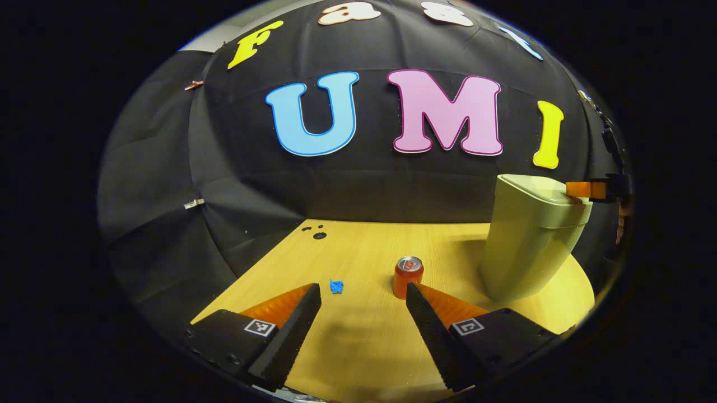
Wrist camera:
The spot at pixel (219, 254) sits sixty-four centimetres from the camera.
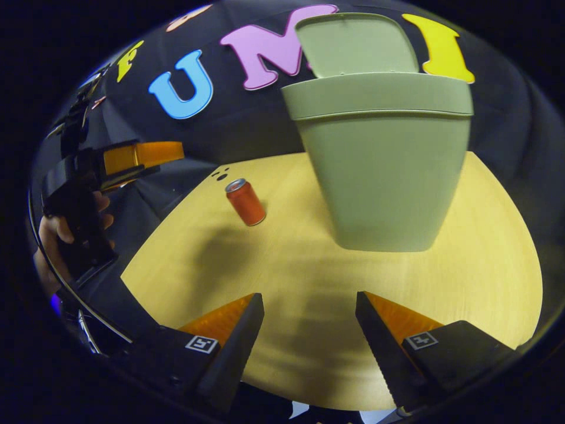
The spot at pixel (259, 189) sits sixty-one centimetres from the camera.
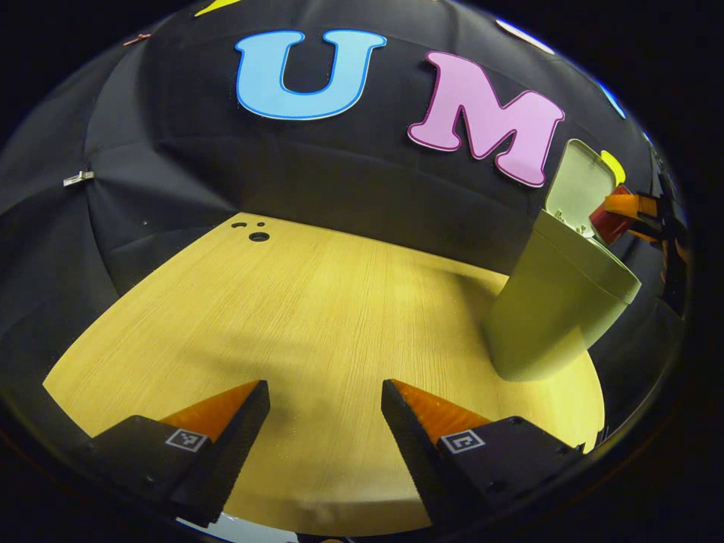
The spot at pixel (363, 315) sits forty-two centimetres from the camera.
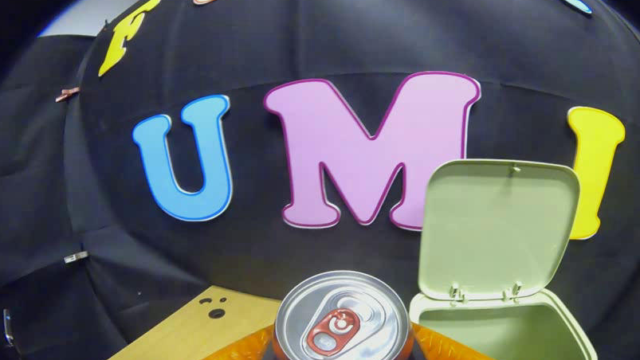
The spot at pixel (276, 179) sits forty-eight centimetres from the camera.
